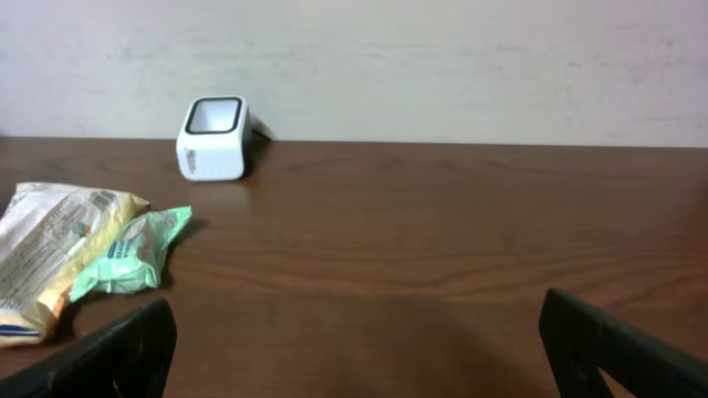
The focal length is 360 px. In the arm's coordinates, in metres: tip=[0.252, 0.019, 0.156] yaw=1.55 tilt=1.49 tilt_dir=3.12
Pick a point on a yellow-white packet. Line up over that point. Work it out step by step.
Yellow-white packet: pixel (62, 222)
Where the gripper would land: below the picture
Offset right in the picture ≈ -0.272 m
Offset up in the picture ≈ 0.208 m
Picture right, in the arm's axes = (cos(yaw), sin(yaw)) = (cos(1.55), sin(1.55)) = (0.021, 1.000)
Picture up, in the arm's axes = (-sin(yaw), cos(yaw)) = (-1.000, 0.021)
Move = offset right × picture right + offset up × picture up = -0.272 × (0.021, 1.000) + 0.208 × (-1.000, 0.021) = (-0.214, -0.268) m
Target = tip + move = (0.252, 0.019) + (-0.214, -0.268) = (0.038, -0.249) m
Length of the move = √((-0.214)² + (-0.268)²) = 0.343 m
Lined up already (within 0.02 m)? 0.343 ≥ 0.02, so no
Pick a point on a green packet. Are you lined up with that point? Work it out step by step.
Green packet: pixel (124, 271)
Where the gripper would land: below the picture
Offset right in the picture ≈ -0.198 m
Offset up in the picture ≈ 0.167 m
Picture right, in the arm's axes = (cos(yaw), sin(yaw)) = (cos(1.55), sin(1.55)) = (0.021, 1.000)
Picture up, in the arm's axes = (-sin(yaw), cos(yaw)) = (-1.000, 0.021)
Move = offset right × picture right + offset up × picture up = -0.198 × (0.021, 1.000) + 0.167 × (-1.000, 0.021) = (-0.171, -0.194) m
Target = tip + move = (0.252, 0.019) + (-0.171, -0.194) = (0.081, -0.175) m
Length of the move = √((-0.171)² + (-0.194)²) = 0.259 m
Lined up (within 0.02 m)? 0.259 ≥ 0.02, so no
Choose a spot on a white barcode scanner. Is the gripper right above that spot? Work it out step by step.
White barcode scanner: pixel (215, 137)
Where the gripper would land: below the picture
Offset right in the picture ≈ -0.184 m
Offset up in the picture ≈ 0.381 m
Picture right, in the arm's axes = (cos(yaw), sin(yaw)) = (cos(1.55), sin(1.55)) = (0.021, 1.000)
Picture up, in the arm's axes = (-sin(yaw), cos(yaw)) = (-1.000, 0.021)
Move = offset right × picture right + offset up × picture up = -0.184 × (0.021, 1.000) + 0.381 × (-1.000, 0.021) = (-0.385, -0.176) m
Target = tip + move = (0.252, 0.019) + (-0.385, -0.176) = (-0.133, -0.157) m
Length of the move = √((-0.385)² + (-0.176)²) = 0.423 m
Lined up (within 0.02 m)? 0.423 ≥ 0.02, so no
